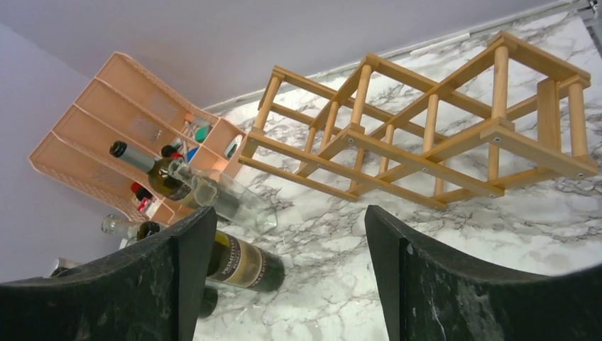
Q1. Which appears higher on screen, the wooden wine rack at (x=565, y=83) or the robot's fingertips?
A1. the wooden wine rack at (x=565, y=83)

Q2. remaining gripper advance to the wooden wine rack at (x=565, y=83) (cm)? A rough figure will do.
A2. 22

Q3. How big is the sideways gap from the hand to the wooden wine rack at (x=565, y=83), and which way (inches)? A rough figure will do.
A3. right: 12

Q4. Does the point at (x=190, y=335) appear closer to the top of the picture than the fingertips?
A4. no

